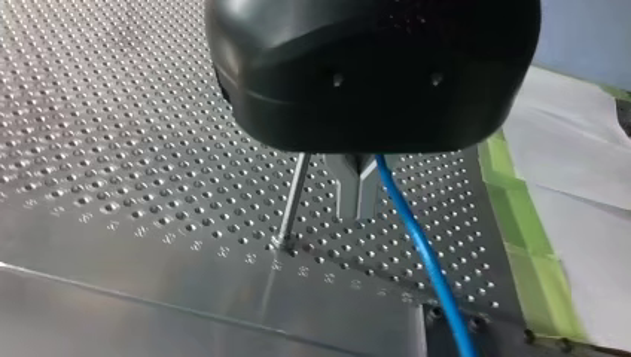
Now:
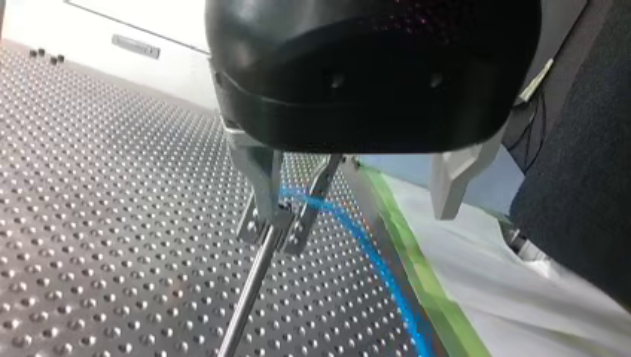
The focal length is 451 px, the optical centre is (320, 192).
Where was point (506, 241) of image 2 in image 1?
[620, 122]
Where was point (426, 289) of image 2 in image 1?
[494, 168]
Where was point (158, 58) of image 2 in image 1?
out of view
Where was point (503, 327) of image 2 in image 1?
[567, 204]
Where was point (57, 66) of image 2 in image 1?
out of view
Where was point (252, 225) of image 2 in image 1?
hidden
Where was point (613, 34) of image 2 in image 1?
out of view
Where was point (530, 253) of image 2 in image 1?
out of view
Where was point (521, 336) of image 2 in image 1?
[584, 212]
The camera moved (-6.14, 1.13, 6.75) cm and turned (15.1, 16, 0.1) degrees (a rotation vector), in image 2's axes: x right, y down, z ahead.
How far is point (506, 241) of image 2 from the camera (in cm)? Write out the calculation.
Same point in image 1: (620, 122)
Lens distortion: small
Without the rotation = (620, 122) rotated by (-15.1, -16, -0.1) degrees = (462, 243)
Parallax in x = 462 - 506 = -44 px
Pixels from centre = 462 - 320 = 142 px
Depth = (focal length * move right - pixels from centre * move ahead) / parallax = (451 * (-6.14) - 142 * 6.75) / (-44) = (-2769.14 - 958.5) / (-44) = -3727.64 / (-44) = 84.7 cm
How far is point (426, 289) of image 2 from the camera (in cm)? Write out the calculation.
Same point in image 1: (494, 168)
Lens distortion: small
Without the rotation = (494, 168) rotated by (-15.1, -16, -0.1) degrees = (362, 287)
Parallax in x = 362 - 426 = -64 px
Pixels from centre = 362 - 320 = 42 px
Depth = (focal length * move right - pixels from centre * move ahead) / parallax = (451 * (-6.14) - 42 * 6.75) / (-64) = (-2769.14 - 283.5) / (-64) = -3052.64 / (-64) = 47.7 cm
